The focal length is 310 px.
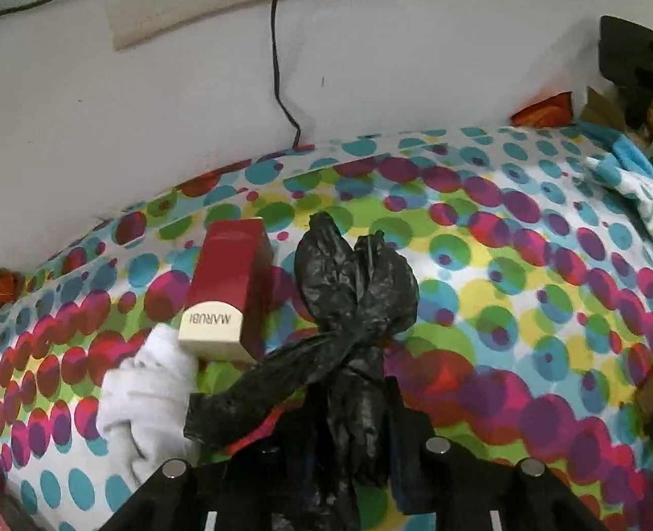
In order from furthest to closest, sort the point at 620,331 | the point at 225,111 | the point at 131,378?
1. the point at 225,111
2. the point at 620,331
3. the point at 131,378

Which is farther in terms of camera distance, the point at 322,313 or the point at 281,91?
the point at 281,91

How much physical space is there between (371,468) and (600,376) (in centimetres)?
13.7

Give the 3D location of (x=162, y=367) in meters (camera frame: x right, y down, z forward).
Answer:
(-0.065, 0.037, 0.105)

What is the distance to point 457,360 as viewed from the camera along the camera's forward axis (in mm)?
126

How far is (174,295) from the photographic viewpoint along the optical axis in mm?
157

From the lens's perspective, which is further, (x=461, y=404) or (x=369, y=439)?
(x=461, y=404)

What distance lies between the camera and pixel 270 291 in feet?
0.496

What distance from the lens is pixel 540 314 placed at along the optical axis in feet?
0.440

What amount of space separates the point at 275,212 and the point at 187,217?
6.0cm

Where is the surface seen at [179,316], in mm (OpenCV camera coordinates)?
(-77, 24, 149)

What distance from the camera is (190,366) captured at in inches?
4.52

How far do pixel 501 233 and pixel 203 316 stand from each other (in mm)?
164

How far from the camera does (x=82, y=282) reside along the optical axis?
16.9 cm

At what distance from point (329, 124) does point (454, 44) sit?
0.365 ft

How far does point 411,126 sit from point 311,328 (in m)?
0.180

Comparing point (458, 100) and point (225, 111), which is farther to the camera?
point (458, 100)

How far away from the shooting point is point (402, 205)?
0.180 m

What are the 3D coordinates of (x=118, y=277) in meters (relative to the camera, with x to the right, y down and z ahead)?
(-0.133, 0.004, 0.168)

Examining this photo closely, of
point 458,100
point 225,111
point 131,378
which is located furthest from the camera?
point 458,100

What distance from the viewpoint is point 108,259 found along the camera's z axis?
6.96 inches

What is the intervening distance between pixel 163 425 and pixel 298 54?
0.662 feet

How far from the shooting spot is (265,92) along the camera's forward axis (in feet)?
0.579
